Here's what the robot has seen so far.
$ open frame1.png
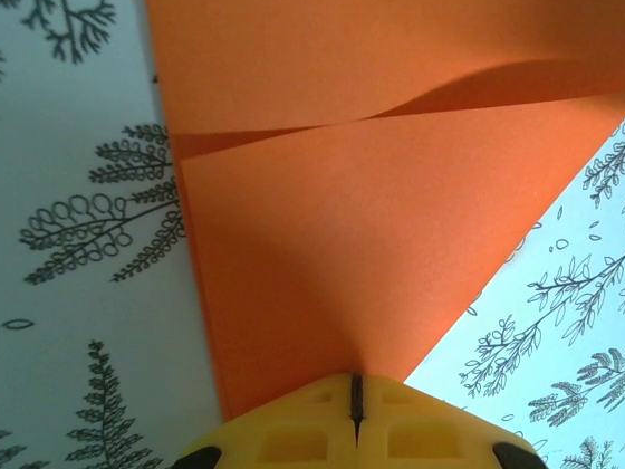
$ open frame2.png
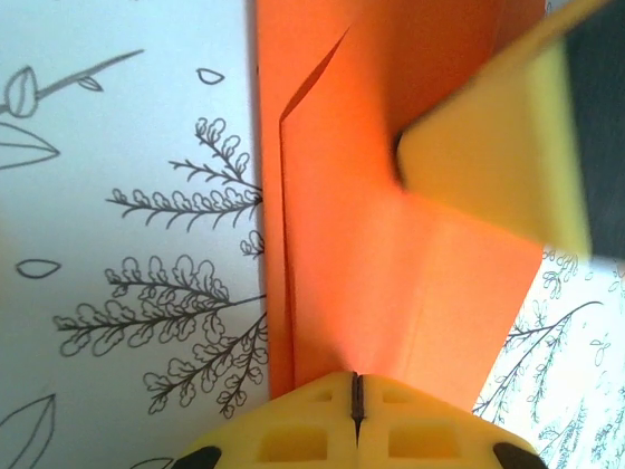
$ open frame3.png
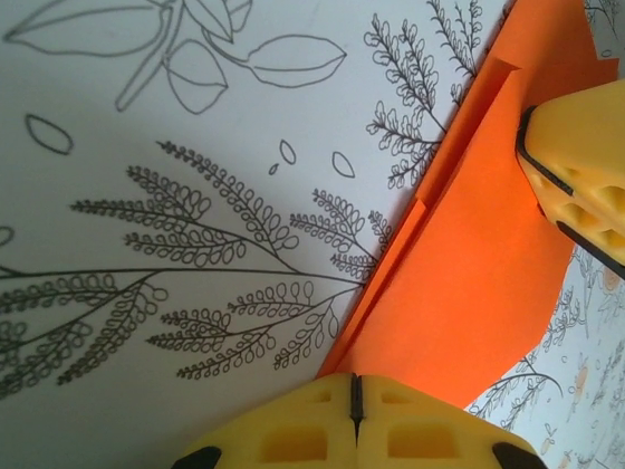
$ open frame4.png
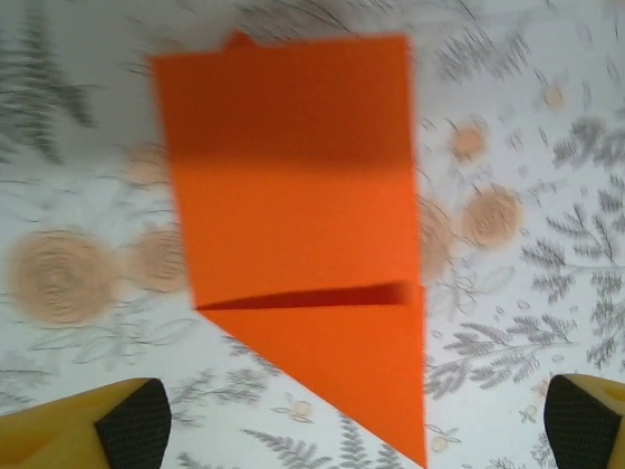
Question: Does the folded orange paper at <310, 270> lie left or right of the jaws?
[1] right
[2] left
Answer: [2]

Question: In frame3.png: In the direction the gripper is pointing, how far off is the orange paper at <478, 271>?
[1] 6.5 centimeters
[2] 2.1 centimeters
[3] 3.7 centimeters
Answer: [3]

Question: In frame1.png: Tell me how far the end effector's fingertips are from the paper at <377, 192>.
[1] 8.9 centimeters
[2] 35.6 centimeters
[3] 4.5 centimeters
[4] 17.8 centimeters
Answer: [3]

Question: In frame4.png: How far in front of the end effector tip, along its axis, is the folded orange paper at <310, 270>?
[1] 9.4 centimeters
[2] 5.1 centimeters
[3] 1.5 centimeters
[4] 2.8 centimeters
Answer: [1]

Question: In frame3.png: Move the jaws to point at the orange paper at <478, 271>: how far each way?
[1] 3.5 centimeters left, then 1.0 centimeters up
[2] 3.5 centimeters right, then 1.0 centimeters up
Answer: [2]

